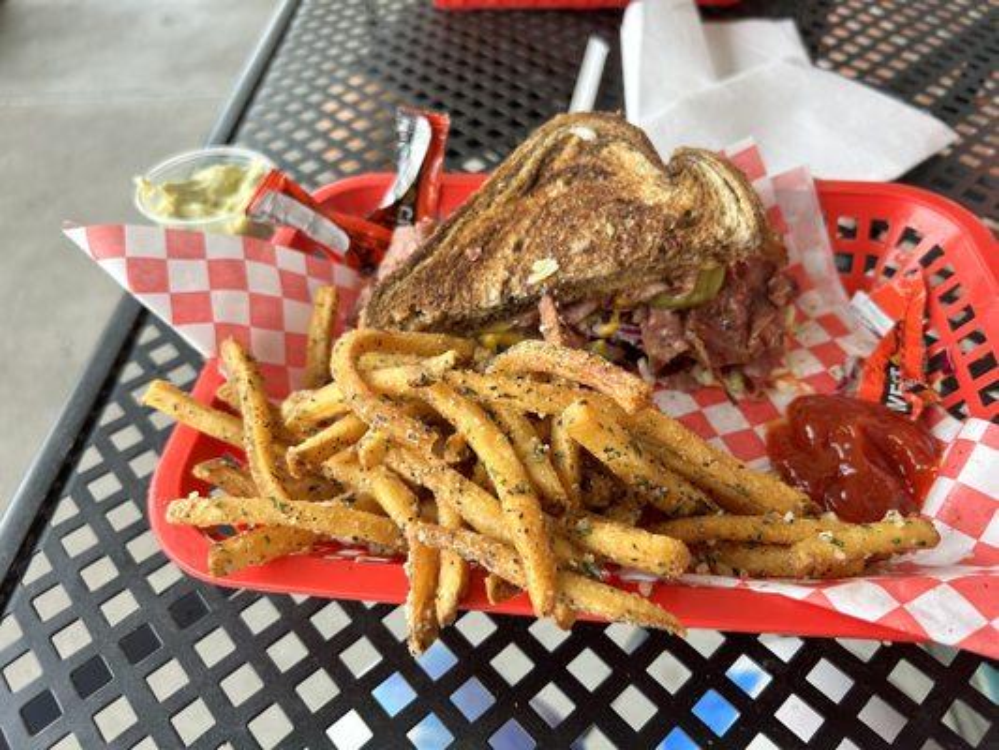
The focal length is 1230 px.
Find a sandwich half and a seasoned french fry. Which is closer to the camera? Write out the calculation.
Sandwich half: pixel (604, 259), depth ~ 39.3 cm
Seasoned french fry: pixel (566, 580), depth ~ 31.0 cm
Depths: 31.0 < 39.3
Closer: seasoned french fry
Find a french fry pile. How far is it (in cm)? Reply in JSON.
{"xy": [493, 480], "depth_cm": 31.5}
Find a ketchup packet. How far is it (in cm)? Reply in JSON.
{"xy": [896, 344], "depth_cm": 40.4}
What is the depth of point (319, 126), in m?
0.506
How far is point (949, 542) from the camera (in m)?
0.346
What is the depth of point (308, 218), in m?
0.417
